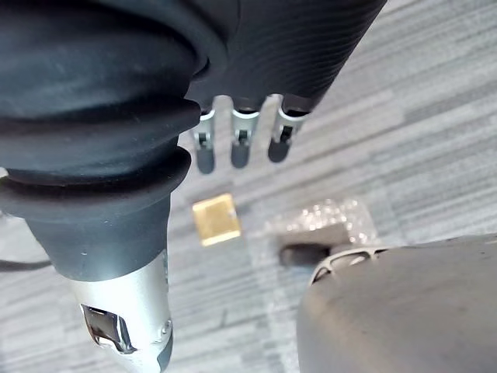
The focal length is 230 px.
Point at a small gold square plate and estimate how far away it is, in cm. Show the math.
Position in the image: (216, 220)
Opposite edges: (209, 198), (222, 241)
Size in pixels = √((222 − 209)² + (241 − 198)²) = 45 px
Actual size ≈ 12.0 cm
Distance from the camera = focal length × actual size / size in pixels = 230 × 12.0 / 45 = 61.3 cm
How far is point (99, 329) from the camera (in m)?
0.12
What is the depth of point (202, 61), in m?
0.05
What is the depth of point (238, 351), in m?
0.58
